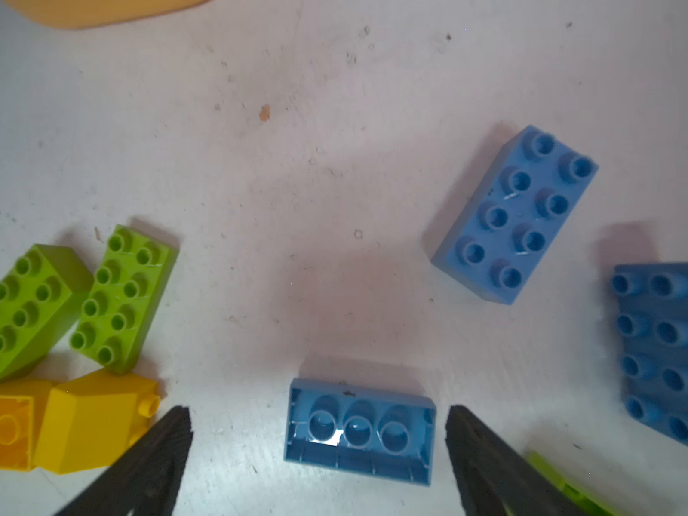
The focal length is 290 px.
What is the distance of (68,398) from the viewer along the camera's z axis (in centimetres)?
11.1

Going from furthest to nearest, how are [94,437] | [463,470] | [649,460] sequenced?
[649,460] → [94,437] → [463,470]

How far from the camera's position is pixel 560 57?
148 mm

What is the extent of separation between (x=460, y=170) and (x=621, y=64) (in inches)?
3.34

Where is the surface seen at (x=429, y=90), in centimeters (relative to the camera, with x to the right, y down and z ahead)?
(4.1, -7.8, 14.8)

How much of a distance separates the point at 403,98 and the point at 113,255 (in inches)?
6.43

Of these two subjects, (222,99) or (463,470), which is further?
(222,99)

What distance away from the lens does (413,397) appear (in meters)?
0.14

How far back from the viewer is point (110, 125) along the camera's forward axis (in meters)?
0.15

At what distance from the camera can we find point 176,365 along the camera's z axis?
14.1cm

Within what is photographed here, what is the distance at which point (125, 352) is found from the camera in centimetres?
13.2

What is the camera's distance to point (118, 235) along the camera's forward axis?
13.0cm

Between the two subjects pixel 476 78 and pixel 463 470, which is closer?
pixel 463 470

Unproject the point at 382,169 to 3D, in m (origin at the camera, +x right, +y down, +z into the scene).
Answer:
(0.018, -0.041, 0.146)

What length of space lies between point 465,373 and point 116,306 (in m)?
0.17

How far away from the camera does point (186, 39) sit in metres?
0.15

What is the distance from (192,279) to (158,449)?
87 mm

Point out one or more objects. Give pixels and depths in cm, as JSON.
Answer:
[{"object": "upside-down blue brick", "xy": [358, 431], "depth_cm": 13.2}]
